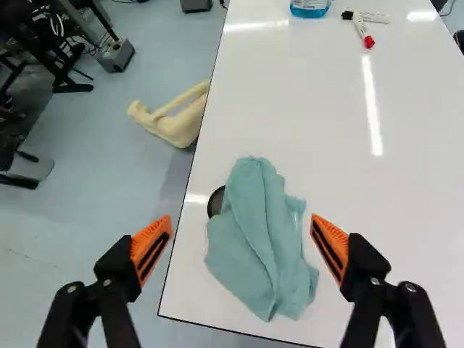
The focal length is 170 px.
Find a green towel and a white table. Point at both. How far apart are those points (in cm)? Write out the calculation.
Green towel: at (257, 235), depth ≈ 25.3 cm
White table: at (405, 188), depth ≈ 28.8 cm
Gap across the image ≈ 26.1 cm
Depth gap = 28.8 − 25.3 = 3.5 cm
Distance = √(gap across the image² + depth gap²) = √(26.1² + 3.5²) = 26.3 cm
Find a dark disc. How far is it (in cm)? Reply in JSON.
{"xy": [215, 203], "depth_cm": 31.6}
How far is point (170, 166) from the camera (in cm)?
128.6
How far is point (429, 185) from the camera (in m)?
0.284
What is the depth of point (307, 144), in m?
0.339
